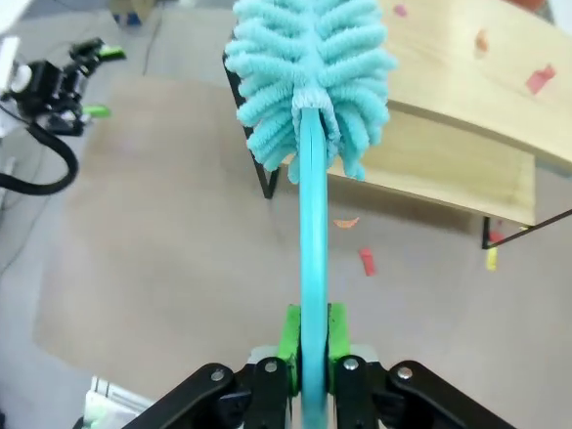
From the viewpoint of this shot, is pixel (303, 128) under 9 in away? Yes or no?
Yes.

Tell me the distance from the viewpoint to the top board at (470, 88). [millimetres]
263 mm.

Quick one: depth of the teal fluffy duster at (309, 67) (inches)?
4.6 in.

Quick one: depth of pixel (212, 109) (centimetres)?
64.6 cm.

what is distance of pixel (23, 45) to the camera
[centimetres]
187.6 cm.

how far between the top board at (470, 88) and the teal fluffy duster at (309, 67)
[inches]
8.6 in.

